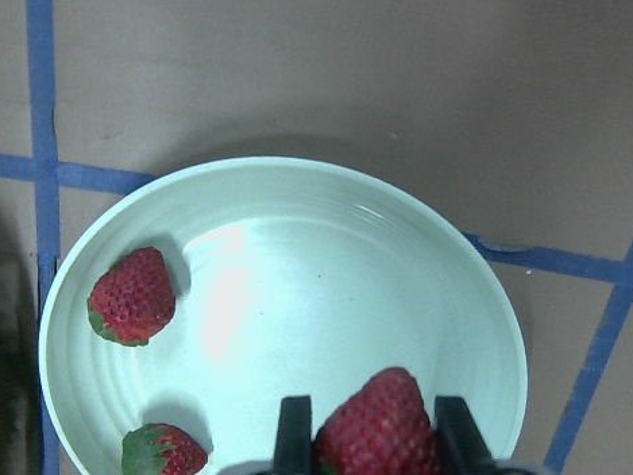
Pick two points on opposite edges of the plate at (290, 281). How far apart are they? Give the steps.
Actual size: about 18.0 cm
Edge pixels: (39, 361), (499, 286)
Size in pixels = sqrt((499 - 39)^2 + (361 - 286)^2) = 466 px
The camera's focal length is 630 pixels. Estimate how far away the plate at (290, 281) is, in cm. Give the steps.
Distance from the camera = focal length * actual size / size in pixels = 630 * 18.0 / 466 = 24.3 cm
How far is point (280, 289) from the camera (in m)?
0.257
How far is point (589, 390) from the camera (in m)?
0.276
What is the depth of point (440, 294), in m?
0.249
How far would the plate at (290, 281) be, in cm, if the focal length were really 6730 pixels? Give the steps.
Distance from the camera = focal length * actual size / size in pixels = 6730 * 18.0 / 466 = 260.0 cm
